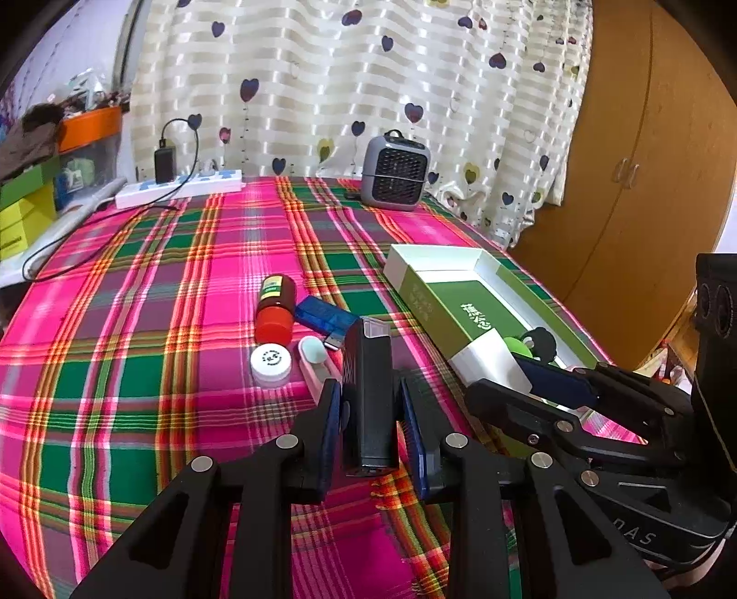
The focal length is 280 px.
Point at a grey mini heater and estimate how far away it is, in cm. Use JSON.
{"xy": [396, 173], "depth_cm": 44.3}
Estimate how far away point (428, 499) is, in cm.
6.5
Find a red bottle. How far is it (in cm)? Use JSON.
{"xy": [275, 309], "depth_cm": 19.5}
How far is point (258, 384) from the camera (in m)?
0.178
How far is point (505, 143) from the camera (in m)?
0.780
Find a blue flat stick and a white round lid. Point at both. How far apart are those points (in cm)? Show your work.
Blue flat stick: at (325, 318), depth ~ 21.9 cm
White round lid: at (271, 364), depth ~ 17.1 cm
Offset in the image plane ~ 4.0 cm
Depth offset = 21.9 - 17.1 = 4.8 cm
Distance = sqrt(offset in the image plane**2 + depth offset**2) = sqrt(4.0**2 + 4.8**2) = 6.2 cm
